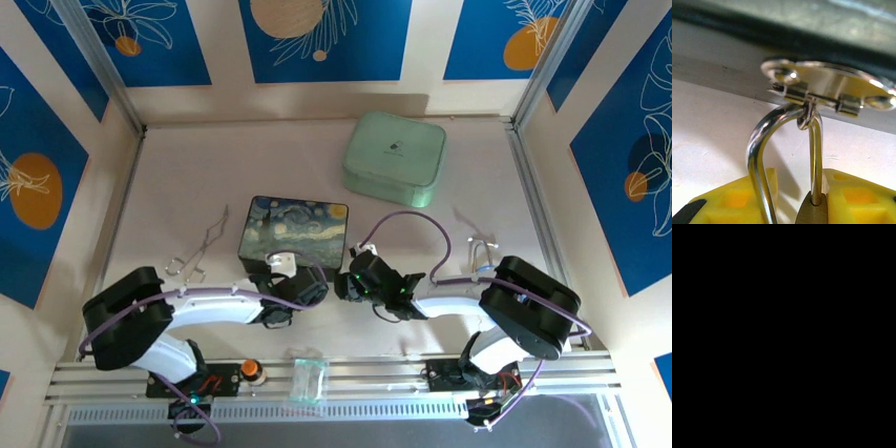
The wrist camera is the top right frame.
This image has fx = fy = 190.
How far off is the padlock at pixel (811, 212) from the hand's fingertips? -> 1.9 centimetres
